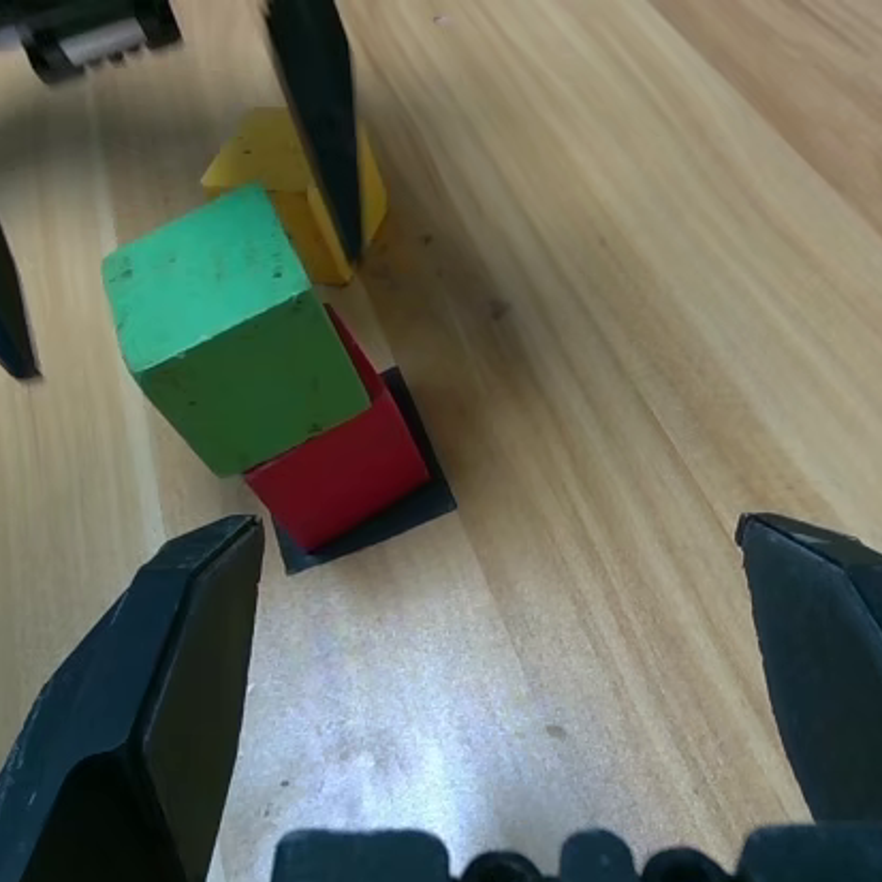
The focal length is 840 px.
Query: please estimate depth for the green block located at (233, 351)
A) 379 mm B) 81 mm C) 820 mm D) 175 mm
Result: D
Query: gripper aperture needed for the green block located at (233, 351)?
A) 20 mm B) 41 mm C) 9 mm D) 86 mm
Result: B
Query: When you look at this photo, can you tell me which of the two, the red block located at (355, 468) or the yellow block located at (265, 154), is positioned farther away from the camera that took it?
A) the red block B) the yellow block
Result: B
